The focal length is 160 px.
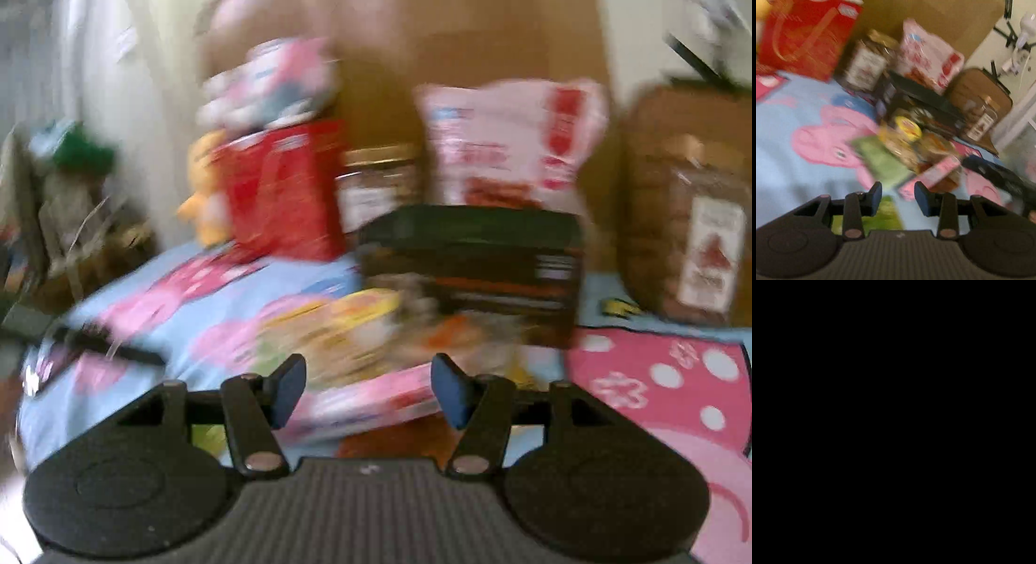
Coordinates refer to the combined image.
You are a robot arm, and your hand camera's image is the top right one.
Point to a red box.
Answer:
(806, 38)

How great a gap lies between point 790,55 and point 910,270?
40.2 centimetres

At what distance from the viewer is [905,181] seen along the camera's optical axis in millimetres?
241

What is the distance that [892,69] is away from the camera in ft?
1.351

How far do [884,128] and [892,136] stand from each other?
0.018 metres

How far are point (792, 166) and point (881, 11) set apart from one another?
43.5cm

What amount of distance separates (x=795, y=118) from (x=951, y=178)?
295mm

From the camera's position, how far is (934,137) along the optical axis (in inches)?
13.13

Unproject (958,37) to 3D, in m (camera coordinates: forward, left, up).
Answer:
(0.415, -0.200, 0.336)

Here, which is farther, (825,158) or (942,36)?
(942,36)

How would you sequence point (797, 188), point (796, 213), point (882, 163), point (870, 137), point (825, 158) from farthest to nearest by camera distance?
point (870, 137) > point (882, 163) > point (825, 158) > point (797, 188) > point (796, 213)

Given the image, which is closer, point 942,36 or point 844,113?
point 844,113

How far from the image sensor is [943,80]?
1.476 ft

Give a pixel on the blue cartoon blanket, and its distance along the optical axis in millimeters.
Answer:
[778, 163], 153 millimeters

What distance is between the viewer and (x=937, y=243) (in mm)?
49

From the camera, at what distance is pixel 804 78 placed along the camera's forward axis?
0.307 meters

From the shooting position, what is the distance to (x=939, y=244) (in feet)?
0.161

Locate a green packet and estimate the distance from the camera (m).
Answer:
(883, 163), 0.220 m

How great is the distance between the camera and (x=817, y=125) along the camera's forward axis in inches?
9.12

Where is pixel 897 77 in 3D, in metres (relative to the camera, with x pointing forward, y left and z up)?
(0.367, -0.002, 0.151)
